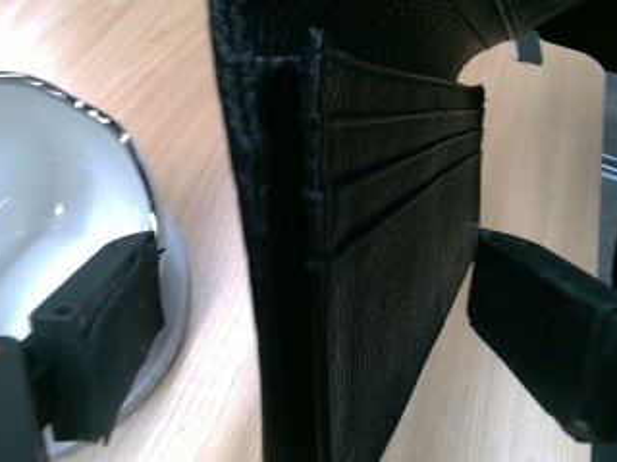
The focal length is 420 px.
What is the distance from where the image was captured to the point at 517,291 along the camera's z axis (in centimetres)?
8.6

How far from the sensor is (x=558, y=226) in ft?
0.946

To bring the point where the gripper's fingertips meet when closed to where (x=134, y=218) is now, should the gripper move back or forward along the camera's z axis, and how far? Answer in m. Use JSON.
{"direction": "forward", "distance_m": 0.081}

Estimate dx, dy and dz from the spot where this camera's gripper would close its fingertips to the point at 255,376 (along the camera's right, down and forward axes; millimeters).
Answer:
(-27, 68, 101)

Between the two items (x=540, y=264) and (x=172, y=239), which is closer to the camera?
(x=540, y=264)

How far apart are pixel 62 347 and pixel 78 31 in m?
0.354

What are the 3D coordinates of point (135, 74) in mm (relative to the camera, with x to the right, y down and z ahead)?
(-133, -121, 310)

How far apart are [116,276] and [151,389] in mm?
149

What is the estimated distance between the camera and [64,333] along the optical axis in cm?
6.1

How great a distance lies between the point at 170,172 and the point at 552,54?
34.0cm

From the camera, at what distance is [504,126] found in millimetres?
328

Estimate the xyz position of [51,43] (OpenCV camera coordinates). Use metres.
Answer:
(-0.206, -0.151, 0.315)

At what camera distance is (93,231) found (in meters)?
0.219

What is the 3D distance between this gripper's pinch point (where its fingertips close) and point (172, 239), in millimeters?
140

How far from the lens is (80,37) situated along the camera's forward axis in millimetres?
322

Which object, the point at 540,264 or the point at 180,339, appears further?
the point at 180,339

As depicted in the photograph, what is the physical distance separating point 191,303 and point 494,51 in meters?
0.333

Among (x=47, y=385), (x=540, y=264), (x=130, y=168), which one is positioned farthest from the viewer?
(x=130, y=168)

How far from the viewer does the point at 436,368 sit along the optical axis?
229mm

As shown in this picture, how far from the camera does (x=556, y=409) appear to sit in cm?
7.8

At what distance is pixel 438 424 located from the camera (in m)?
0.216

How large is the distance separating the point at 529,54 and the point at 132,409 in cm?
40.5

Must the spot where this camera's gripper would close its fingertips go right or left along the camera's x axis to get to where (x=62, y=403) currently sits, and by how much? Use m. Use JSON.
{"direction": "left", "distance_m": 0.039}

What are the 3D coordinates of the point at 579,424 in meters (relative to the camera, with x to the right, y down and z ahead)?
(0.044, 0.032, 0.073)

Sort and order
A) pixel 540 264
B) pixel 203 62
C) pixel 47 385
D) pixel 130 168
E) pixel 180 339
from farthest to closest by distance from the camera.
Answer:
pixel 203 62, pixel 180 339, pixel 130 168, pixel 540 264, pixel 47 385

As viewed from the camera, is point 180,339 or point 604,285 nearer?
point 604,285

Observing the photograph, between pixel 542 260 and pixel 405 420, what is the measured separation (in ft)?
0.519
